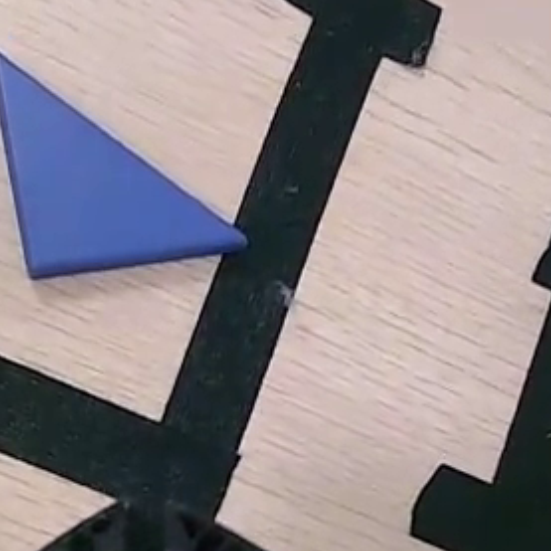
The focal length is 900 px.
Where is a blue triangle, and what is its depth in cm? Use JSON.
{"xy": [96, 207], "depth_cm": 18.9}
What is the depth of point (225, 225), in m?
0.20
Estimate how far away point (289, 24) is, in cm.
21.2
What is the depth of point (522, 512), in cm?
21.3
